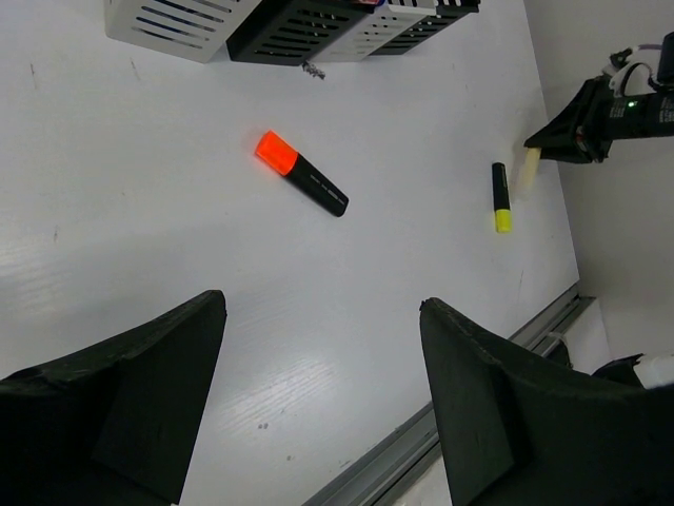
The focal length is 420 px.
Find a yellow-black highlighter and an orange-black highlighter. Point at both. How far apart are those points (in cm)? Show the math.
Yellow-black highlighter: at (501, 197), depth ~ 61.2 cm
Orange-black highlighter: at (272, 150), depth ~ 35.6 cm
Offset in the image plane ~ 30.0 cm
Depth offset = 61.2 - 35.6 = 25.6 cm
Total distance = sqrt(offset in the image plane**2 + depth offset**2) = sqrt(30.0**2 + 25.6**2) = 39.4 cm
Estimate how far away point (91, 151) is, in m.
0.280
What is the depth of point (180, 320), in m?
0.110
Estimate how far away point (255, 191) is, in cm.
35.9
